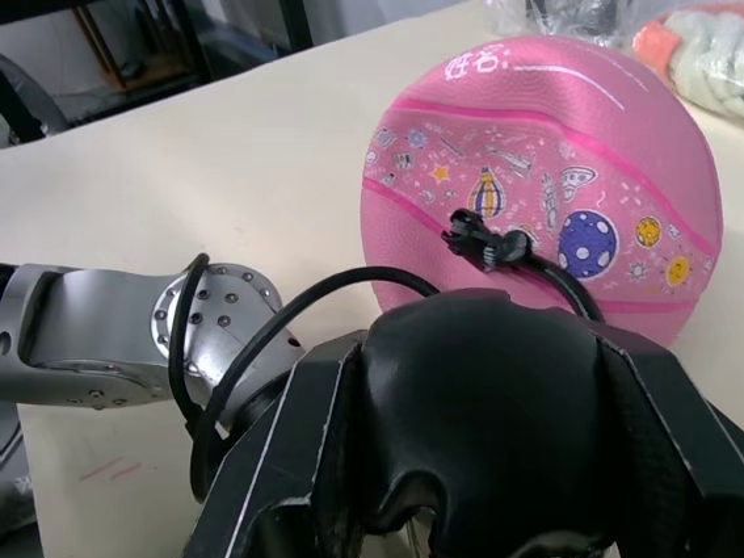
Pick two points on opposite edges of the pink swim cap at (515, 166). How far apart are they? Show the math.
Actual span ≈ 16.7 cm
Edges: (376, 132), (720, 216)
Span in pixels = sqrt((720 - 376)^2 + (216 - 132)^2) = 354 px
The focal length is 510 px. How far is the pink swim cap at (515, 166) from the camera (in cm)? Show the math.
Distance from the camera = focal length * actual span / span in pixels = 510 * 16.7 / 354 = 24.1 cm
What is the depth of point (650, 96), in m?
0.200
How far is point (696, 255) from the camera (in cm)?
20.0
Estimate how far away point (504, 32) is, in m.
0.680
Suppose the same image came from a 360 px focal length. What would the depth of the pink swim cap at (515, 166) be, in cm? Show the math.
Distance from the camera = focal length * actual span / span in pixels = 360 * 16.7 / 354 = 17.0 cm
